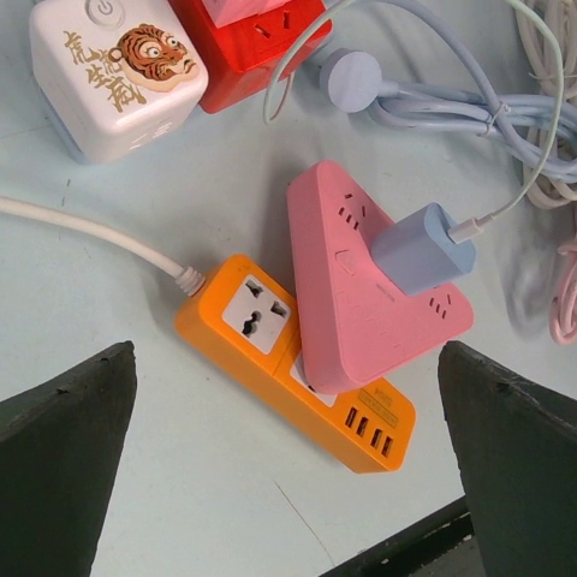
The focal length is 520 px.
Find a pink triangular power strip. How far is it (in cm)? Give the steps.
Location: (372, 327)
Opposite edges: (299, 176), (401, 364)
Span in pixels = sqrt((401 - 299)^2 + (364 - 176)^2) = 214 px
True span ≈ 12.5 cm
Distance from the camera = focal length * true span / span in pixels = 520 * 12.5 / 214 = 30.4 cm
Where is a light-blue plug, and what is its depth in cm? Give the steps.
Location: (421, 259)
Opposite edges: (405, 219), (441, 283)
Span in pixels = sqrt((441 - 405)^2 + (283 - 219)^2) = 73 px
True span ≈ 4.2 cm
Distance from the camera = focal length * true span / span in pixels = 520 * 4.2 / 73 = 29.9 cm
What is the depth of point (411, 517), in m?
0.364
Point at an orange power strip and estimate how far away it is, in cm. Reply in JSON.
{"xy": [237, 321], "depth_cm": 27.6}
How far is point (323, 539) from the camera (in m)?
0.337
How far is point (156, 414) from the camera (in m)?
0.297
